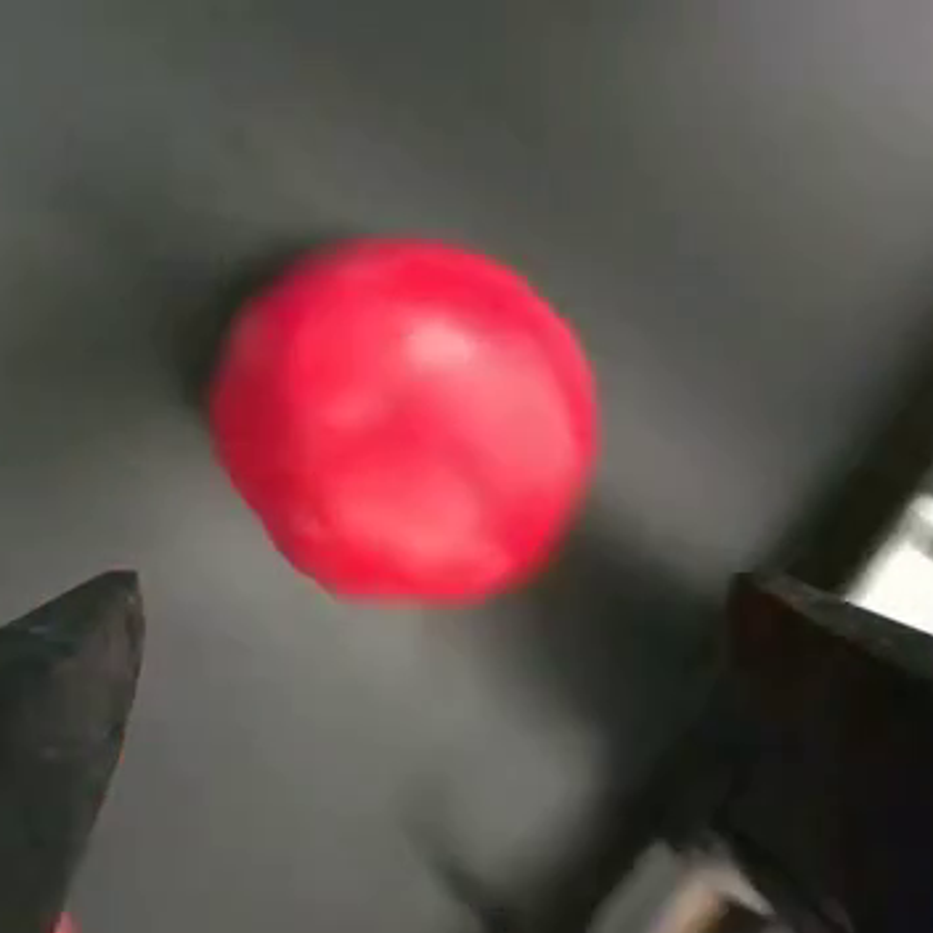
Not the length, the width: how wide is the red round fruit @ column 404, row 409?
7.2 cm.
